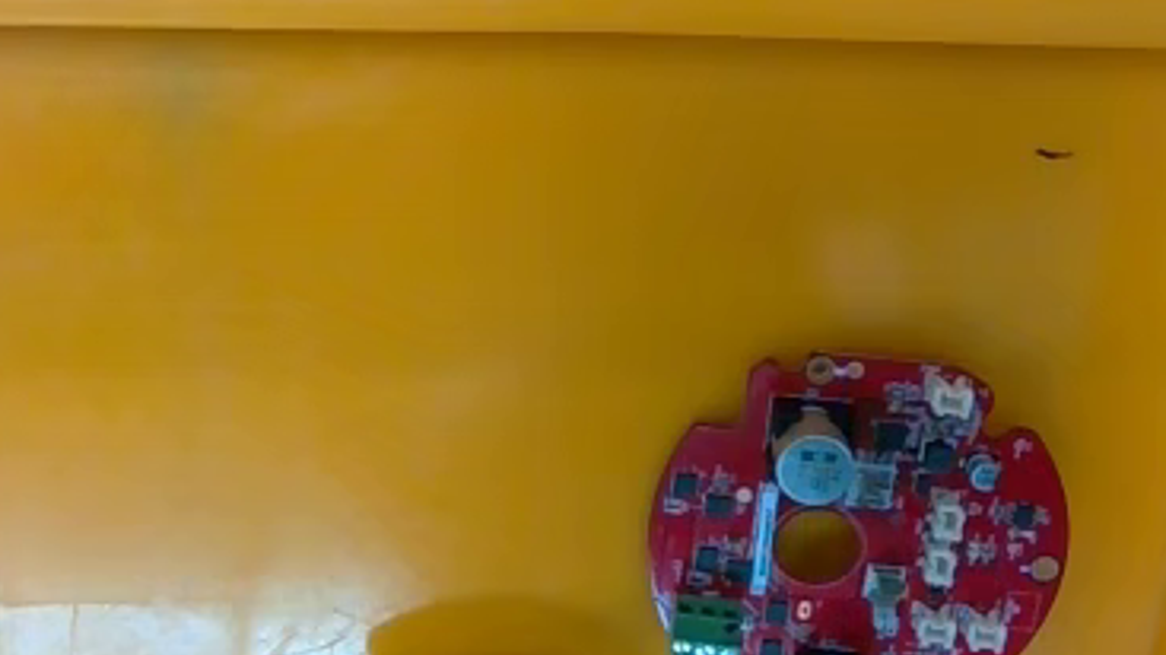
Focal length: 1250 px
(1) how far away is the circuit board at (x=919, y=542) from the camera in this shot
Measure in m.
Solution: approx. 0.273 m
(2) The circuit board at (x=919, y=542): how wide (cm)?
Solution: approx. 9.0 cm
